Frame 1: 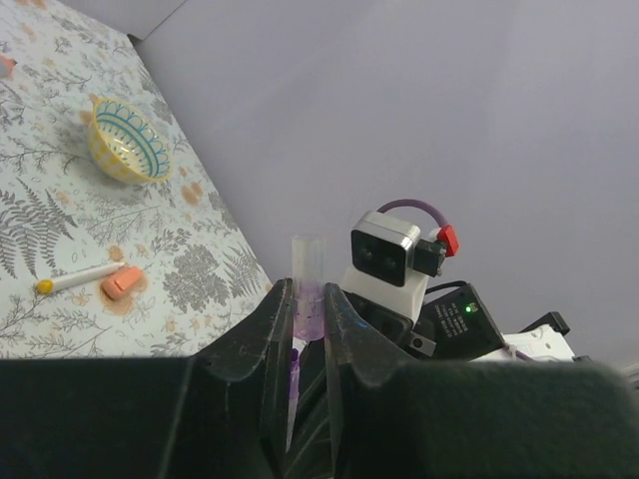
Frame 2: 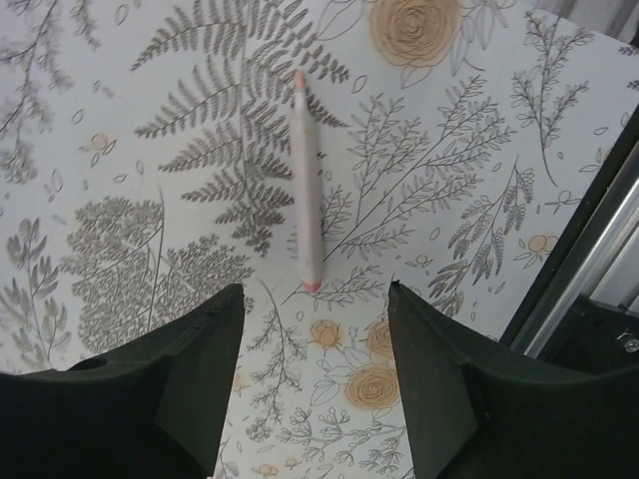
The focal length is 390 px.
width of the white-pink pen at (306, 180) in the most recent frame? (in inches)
~0.5 inches
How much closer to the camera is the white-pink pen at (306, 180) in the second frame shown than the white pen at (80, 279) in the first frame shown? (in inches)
7.0 inches
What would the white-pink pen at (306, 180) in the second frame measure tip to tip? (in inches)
~4.5 inches
